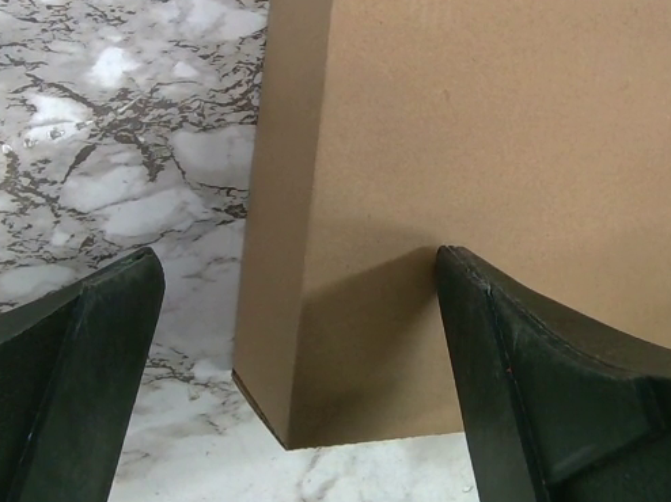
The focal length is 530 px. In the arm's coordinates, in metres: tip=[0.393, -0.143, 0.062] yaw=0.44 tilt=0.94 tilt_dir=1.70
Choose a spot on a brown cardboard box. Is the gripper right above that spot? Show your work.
Brown cardboard box: pixel (507, 64)
Where the gripper would land: (298, 259)
Offset right in the image ≈ 0.060 m
Offset up in the image ≈ 0.056 m
Image right, in the arm's axes = (cos(yaw), sin(yaw)) = (cos(0.44), sin(0.44)) = (0.905, 0.426)
Image up, in the arm's axes = (-sin(yaw), cos(yaw)) = (-0.426, 0.905)
Move = offset right × image right + offset up × image up = 0.060 × (0.905, 0.426) + 0.056 × (-0.426, 0.905) = (0.030, 0.076) m
New position = tip + move = (0.393, -0.143) + (0.030, 0.076) = (0.423, -0.067) m
Distance to move = √(0.030² + 0.076²) = 0.082 m
Lined up (within 0.02 m)? 0.082 ≥ 0.02, so no
